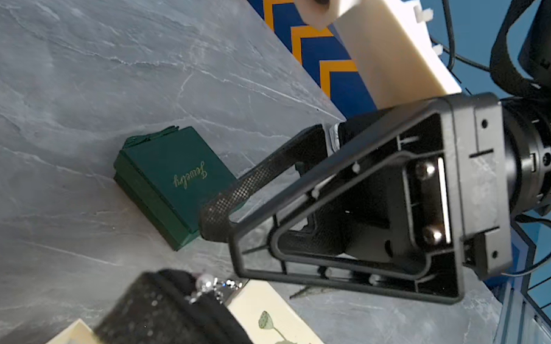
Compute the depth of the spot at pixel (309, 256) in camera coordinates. I'd estimate 141 millimetres.
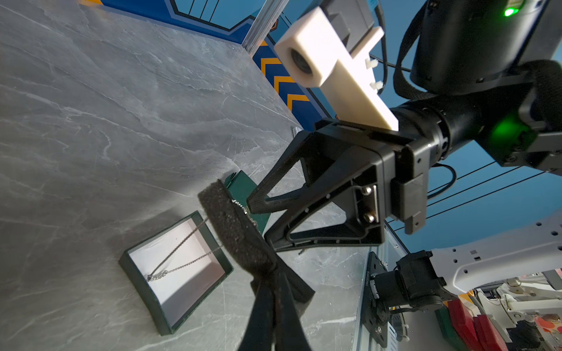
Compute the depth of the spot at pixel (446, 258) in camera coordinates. I'd estimate 361 millimetres.
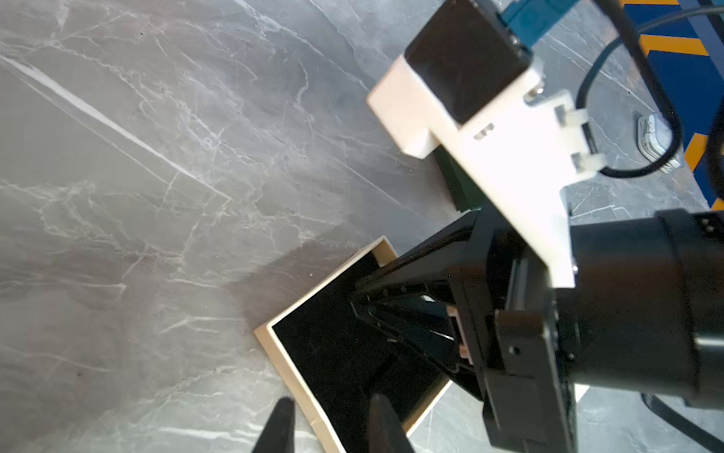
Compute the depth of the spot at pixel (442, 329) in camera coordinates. I'd estimate 177 millimetres.
